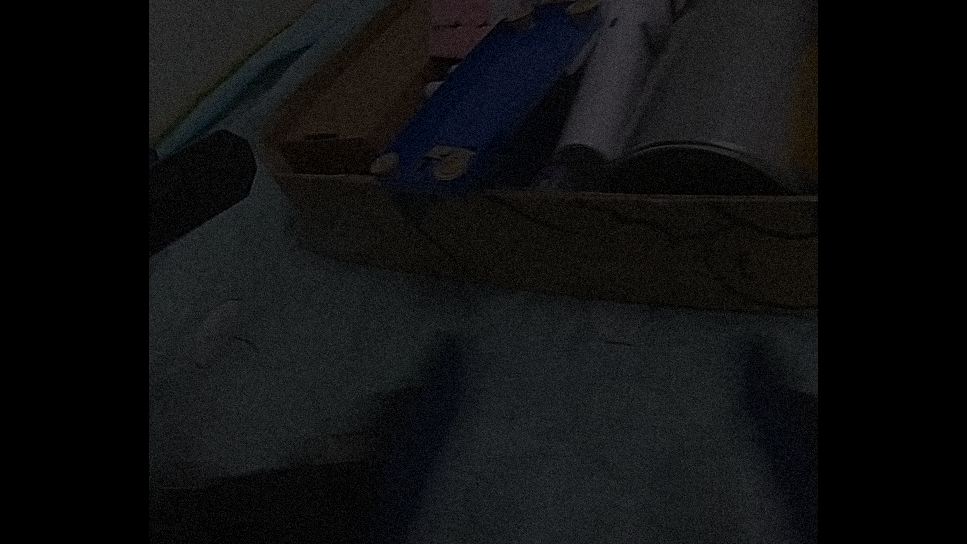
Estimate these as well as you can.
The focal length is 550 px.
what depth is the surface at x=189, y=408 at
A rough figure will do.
298 millimeters.
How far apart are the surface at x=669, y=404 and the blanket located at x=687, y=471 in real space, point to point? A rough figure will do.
30 millimeters.
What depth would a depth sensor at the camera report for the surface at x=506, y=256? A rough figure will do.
252 millimeters.
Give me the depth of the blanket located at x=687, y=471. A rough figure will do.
185 millimeters.
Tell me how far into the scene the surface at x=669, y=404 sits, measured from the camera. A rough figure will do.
205 millimeters.
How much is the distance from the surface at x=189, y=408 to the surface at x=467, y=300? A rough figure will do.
190 millimeters.
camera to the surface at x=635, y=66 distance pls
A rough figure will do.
247 millimeters.
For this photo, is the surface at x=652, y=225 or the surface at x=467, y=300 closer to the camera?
The surface at x=652, y=225.
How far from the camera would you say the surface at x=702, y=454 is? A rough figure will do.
186 millimeters.
